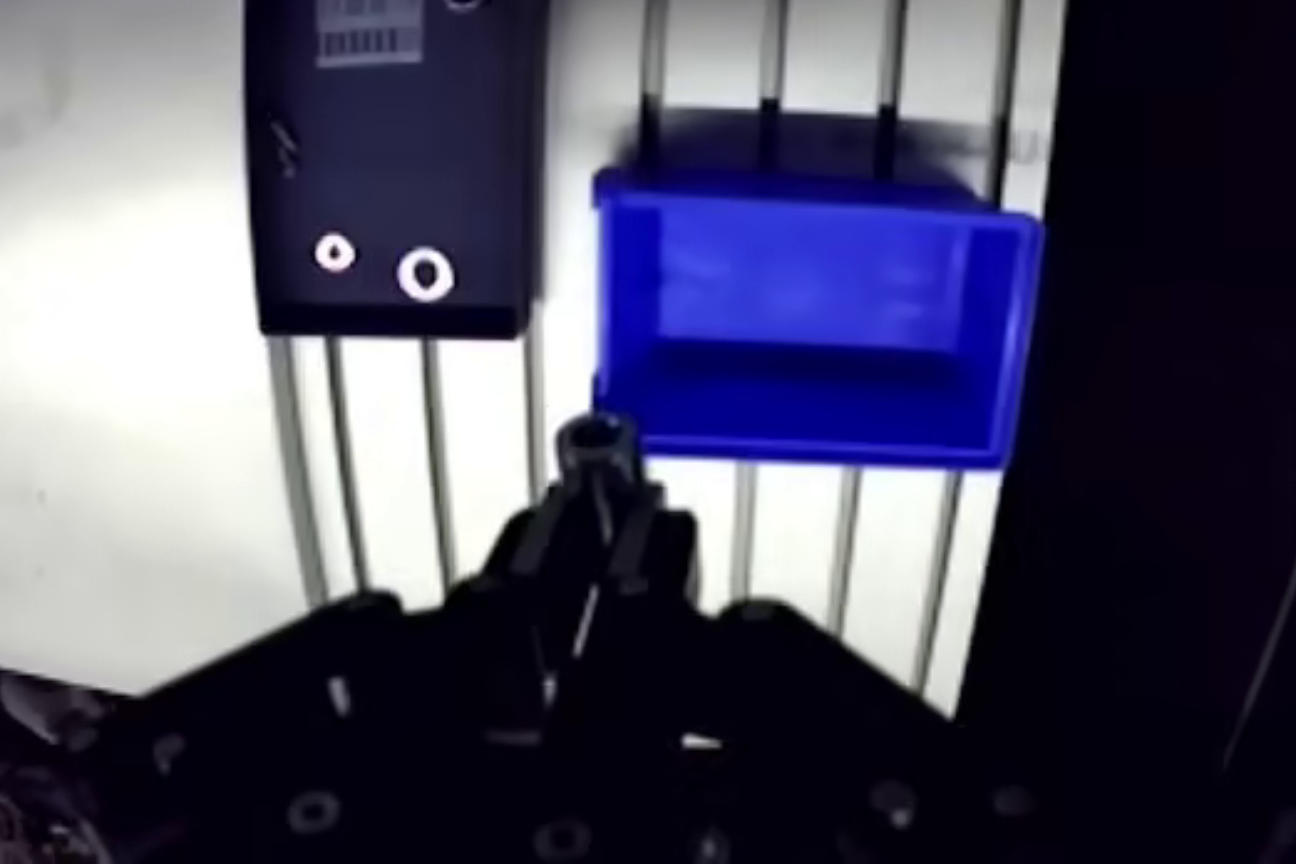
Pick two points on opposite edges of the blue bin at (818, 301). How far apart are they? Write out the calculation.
Real span ≈ 17.0 cm
Edge pixels: (601, 310), (1028, 329)
Span in pixels = √((1028 - 601)² + (329 - 310)²) = 427 px
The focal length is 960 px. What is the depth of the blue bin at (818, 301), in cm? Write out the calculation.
Distance = focal length · real span / span in pixels = 960 · 17.0 / 427 = 38.2 cm
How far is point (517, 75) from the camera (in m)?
0.367
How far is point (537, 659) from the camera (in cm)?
12.5
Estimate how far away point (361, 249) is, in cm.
39.2
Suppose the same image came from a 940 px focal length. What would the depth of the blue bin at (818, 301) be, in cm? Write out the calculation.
Distance = focal length · real span / span in pixels = 940 · 17.0 / 427 = 37.4 cm
